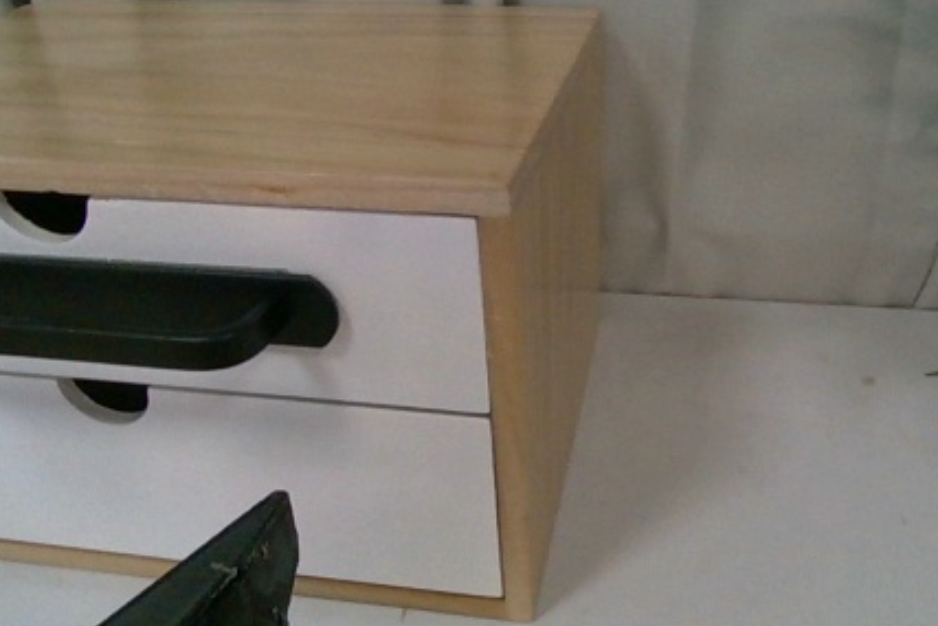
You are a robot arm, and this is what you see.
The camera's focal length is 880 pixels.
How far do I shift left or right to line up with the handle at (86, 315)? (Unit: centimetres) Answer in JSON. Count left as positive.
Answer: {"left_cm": 17.5}
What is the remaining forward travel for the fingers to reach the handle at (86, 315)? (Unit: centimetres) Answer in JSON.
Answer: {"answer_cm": 18.4}
